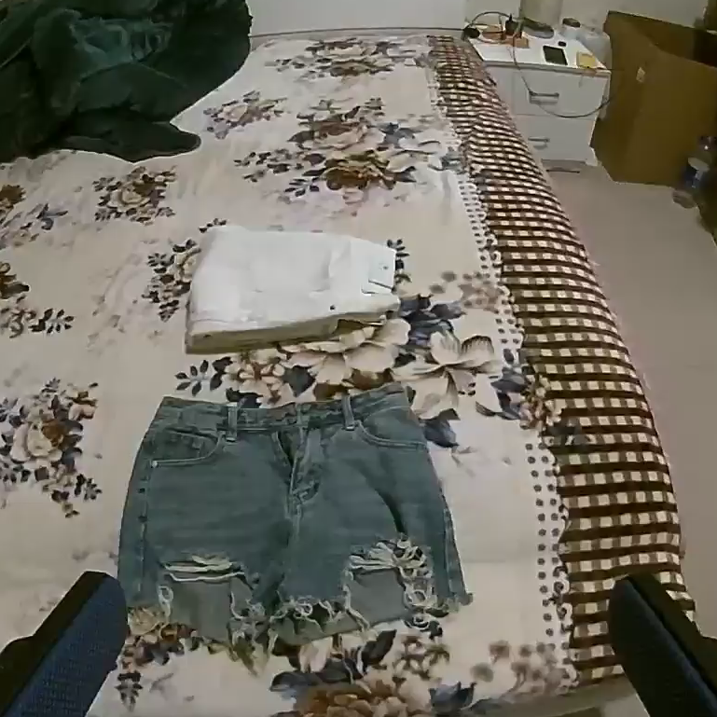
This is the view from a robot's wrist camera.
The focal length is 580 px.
Query: What is the longest dimension of the white garment at pixel (269, 284) in centimeters? A rough figure will do. Don't use digits.
Result: Thirty-four centimetres
Query: Quick check: how far is the white garment at pixel (269, 284) from the dark green blanket at pixel (93, 62) in centimeters? A rough figure will do. Don't use digits.
Result: Ninety-three centimetres
Query: Estimate how far from the lens the white garment at pixel (269, 284) is. (in centimeters) A rough figure will do. Don't use digits.
Result: Ninety-one centimetres
